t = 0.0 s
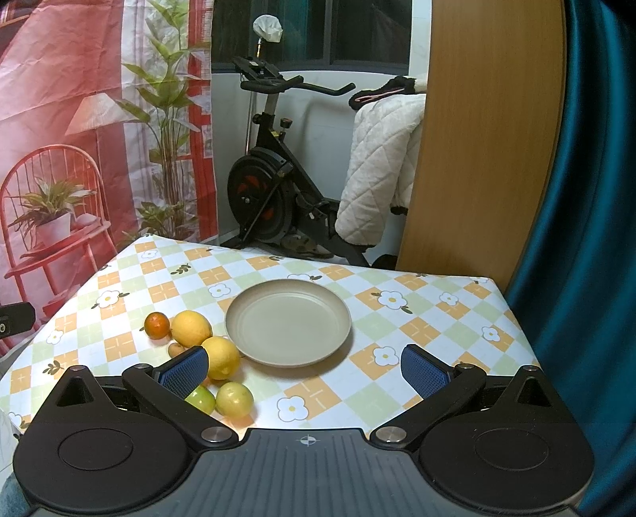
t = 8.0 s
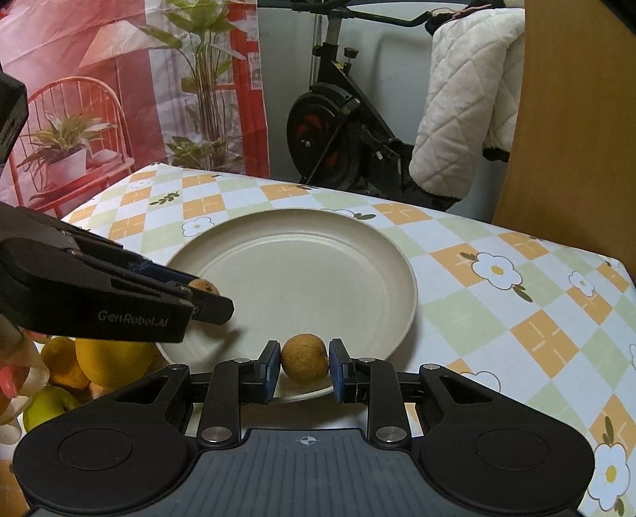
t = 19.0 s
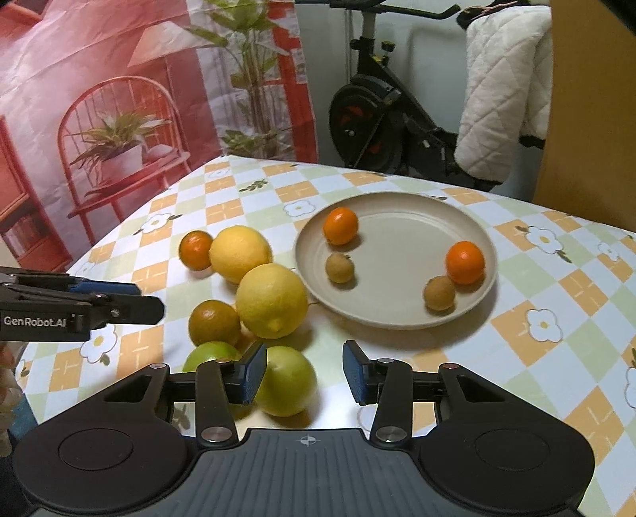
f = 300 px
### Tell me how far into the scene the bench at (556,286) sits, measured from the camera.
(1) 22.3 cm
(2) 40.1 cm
(1)

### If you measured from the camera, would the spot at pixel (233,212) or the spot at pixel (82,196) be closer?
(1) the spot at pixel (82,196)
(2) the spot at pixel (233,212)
(2)

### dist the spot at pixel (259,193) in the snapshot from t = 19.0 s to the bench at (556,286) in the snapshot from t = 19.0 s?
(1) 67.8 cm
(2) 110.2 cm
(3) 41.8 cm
(3)

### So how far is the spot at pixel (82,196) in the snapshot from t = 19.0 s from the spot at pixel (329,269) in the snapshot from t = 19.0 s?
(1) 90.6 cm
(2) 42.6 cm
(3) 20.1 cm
(1)

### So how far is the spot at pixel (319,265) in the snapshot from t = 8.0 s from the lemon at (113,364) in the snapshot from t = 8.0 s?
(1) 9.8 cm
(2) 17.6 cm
(2)

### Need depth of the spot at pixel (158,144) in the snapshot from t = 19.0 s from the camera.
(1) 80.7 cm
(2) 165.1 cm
(1)

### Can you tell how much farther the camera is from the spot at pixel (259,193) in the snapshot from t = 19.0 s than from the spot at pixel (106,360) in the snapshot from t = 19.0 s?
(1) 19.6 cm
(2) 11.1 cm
(1)

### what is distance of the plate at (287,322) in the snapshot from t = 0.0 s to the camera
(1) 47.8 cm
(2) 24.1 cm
(1)

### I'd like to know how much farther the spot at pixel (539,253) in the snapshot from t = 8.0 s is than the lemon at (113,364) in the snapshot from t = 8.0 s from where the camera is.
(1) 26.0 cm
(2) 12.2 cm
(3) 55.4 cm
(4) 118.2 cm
(2)

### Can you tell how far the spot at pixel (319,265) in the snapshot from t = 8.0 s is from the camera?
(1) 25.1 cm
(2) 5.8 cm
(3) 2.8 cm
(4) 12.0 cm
(1)

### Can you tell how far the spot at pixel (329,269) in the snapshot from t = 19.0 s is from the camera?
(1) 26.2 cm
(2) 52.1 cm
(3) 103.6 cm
(1)

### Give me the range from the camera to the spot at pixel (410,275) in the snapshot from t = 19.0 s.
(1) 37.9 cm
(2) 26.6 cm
(2)

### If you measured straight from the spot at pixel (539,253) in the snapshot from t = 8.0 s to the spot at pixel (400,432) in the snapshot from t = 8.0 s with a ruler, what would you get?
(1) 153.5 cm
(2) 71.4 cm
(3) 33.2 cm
(3)

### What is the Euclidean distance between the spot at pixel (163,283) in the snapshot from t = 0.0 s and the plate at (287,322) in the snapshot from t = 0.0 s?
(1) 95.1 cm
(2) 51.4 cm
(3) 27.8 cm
(3)

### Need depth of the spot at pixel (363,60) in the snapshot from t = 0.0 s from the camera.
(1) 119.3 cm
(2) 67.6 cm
(1)

